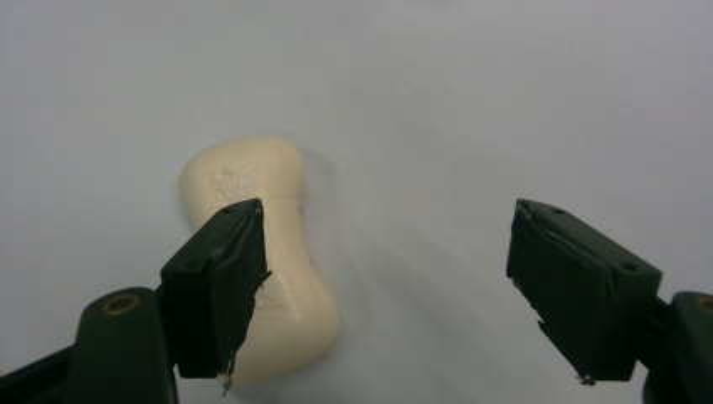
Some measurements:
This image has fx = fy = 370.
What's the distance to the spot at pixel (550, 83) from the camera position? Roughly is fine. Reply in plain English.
About 19 cm from the camera.
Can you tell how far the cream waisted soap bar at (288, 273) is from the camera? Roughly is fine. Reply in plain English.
It's about 13 cm away.
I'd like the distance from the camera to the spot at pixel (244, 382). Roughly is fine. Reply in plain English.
Roughly 13 cm.
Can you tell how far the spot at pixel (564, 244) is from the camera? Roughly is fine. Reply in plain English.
Estimated at 8 cm.
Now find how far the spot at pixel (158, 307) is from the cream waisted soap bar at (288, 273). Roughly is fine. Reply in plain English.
It comes to 7 cm.
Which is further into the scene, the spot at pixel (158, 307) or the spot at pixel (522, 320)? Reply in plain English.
That would be the spot at pixel (522, 320).
